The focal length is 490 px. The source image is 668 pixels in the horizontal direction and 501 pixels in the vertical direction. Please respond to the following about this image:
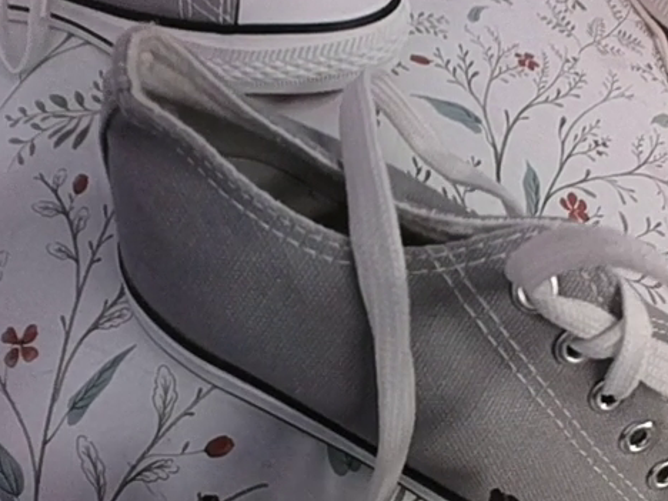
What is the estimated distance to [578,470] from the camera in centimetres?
9.6

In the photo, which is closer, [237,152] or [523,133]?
[237,152]

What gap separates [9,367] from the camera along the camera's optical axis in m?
0.122

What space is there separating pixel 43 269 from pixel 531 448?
0.486 ft

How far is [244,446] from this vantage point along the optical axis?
12.6cm

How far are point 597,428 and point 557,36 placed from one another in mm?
230

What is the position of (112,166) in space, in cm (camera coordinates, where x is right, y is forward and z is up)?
(-4.7, 9.5, 1.8)

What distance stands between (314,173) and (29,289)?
0.103 metres

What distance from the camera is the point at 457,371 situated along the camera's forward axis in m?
0.094

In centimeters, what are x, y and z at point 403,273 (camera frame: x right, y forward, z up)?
(1.3, 8.8, -0.4)

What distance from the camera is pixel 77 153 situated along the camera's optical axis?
157mm

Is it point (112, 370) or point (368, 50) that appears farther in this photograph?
point (368, 50)

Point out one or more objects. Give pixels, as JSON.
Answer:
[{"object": "lace", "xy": [383, 294]}]

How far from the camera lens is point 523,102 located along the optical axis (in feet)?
0.679

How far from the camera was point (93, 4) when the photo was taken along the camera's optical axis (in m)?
0.156

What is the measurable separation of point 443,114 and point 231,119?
12.1 cm

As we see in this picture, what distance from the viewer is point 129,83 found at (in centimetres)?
7.9

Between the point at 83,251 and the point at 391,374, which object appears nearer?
the point at 391,374
